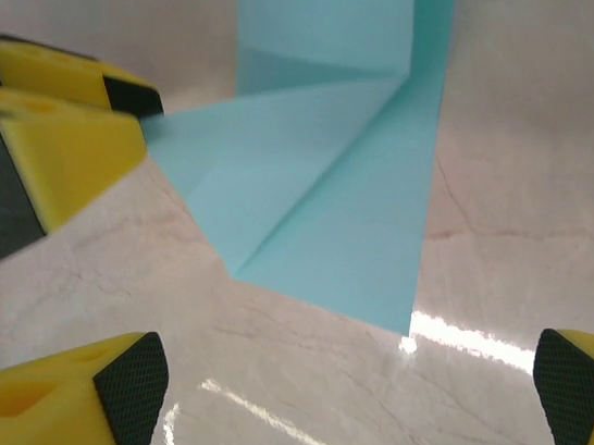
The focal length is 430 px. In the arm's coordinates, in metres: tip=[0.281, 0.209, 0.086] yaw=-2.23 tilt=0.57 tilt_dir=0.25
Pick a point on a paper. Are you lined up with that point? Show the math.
Paper: pixel (326, 178)
Spot straight below the gripper: (442, 260)
Error right in the image ≈ -0.050 m
Error up in the image ≈ 0.030 m
Image right, in the arm's axes = (cos(yaw), sin(yaw)) = (cos(-2.23), sin(-2.23)) = (-0.612, -0.790)
Image up, in the arm's axes = (-sin(yaw), cos(yaw)) = (0.790, -0.612)
Move = error right * image right + error up * image up = -0.050 * (-0.612, -0.790) + 0.030 * (0.790, -0.612) = (0.054, 0.021) m
New position = tip + move = (0.281, 0.209) + (0.054, 0.021) = (0.335, 0.230) m
Distance to move = sqrt(0.054^2 + 0.021^2) = 0.058 m
Lined up (within 0.02 m)? 0.058 >= 0.02, so no
